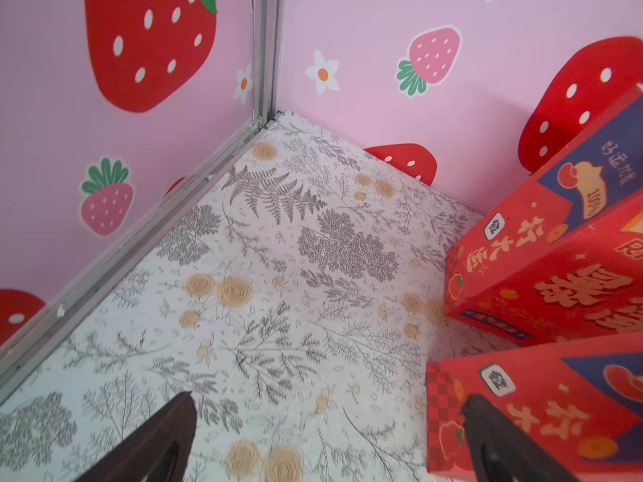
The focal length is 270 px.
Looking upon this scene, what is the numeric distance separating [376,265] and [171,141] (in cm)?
32.8

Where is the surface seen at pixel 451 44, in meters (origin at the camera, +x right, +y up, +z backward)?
(0.169, 0.237, -0.346)

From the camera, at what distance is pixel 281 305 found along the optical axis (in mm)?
331

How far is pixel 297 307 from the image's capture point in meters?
0.334

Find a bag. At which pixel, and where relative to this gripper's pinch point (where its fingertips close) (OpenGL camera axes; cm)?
[566,400], offset (16.6, -5.1, -8.1)

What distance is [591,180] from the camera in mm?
214

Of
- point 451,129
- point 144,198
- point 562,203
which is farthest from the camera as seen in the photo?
point 451,129

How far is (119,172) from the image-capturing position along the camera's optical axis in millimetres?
337

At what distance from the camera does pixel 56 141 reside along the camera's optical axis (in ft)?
0.863

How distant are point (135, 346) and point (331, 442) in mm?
219

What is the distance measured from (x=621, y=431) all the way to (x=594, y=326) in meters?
0.187

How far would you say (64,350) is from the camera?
0.271 metres

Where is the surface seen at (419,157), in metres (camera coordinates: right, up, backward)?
(0.174, 0.137, -0.470)

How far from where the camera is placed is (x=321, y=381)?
29.5 centimetres

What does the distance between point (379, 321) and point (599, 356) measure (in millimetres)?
212

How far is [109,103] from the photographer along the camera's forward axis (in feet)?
0.960

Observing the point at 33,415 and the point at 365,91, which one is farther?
the point at 365,91

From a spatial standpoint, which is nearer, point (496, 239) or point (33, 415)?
point (33, 415)
